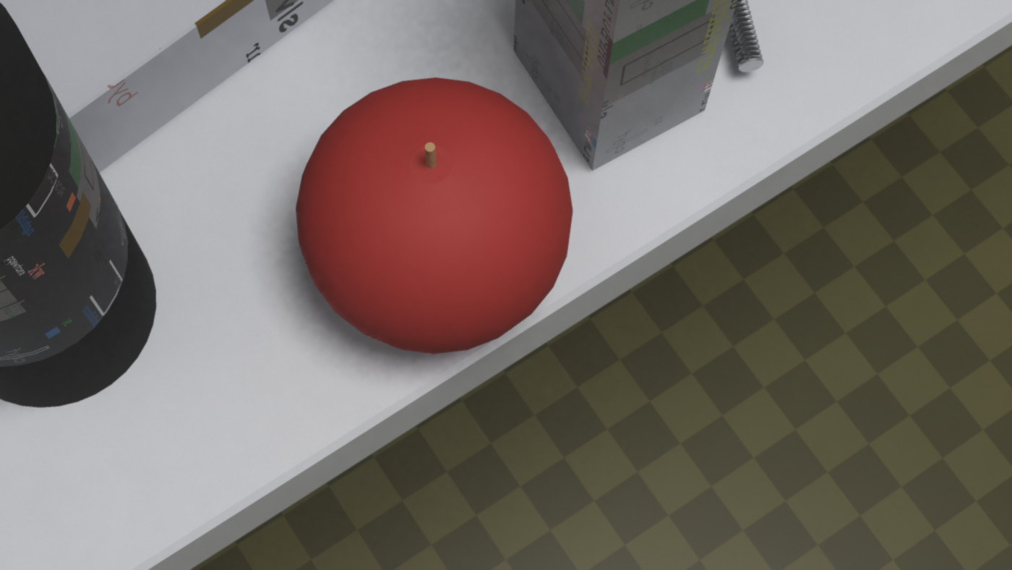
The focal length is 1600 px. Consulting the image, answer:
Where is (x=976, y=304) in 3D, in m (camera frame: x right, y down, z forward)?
(0.327, 0.014, 1.111)

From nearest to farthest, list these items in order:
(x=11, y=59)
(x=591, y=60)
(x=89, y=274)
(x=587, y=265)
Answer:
(x=11, y=59) → (x=89, y=274) → (x=591, y=60) → (x=587, y=265)

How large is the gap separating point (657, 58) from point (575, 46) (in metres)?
0.023

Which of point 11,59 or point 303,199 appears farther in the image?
point 303,199

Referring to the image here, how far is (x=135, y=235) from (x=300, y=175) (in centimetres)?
5.1

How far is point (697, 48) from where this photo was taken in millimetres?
435

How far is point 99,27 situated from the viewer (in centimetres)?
44.7

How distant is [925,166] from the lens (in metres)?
1.147

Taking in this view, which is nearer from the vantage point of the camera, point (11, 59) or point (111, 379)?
point (11, 59)

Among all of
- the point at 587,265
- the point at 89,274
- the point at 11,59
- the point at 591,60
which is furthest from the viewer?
the point at 587,265

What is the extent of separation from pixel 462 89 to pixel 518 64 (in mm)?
73

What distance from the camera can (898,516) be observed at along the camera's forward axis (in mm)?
1060

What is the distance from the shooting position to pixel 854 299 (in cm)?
111.1

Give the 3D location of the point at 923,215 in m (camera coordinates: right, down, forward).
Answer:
(0.296, -0.049, 1.134)

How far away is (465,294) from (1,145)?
0.126m

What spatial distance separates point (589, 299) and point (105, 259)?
146 mm

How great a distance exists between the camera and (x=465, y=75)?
486mm

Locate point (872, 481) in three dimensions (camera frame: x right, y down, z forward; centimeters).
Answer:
(24.5, 13.1, 106.8)

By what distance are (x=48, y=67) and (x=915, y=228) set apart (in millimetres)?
804

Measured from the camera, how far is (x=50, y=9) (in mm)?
448

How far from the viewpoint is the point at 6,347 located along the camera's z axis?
1.305 feet

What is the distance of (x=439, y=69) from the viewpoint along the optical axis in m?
0.487
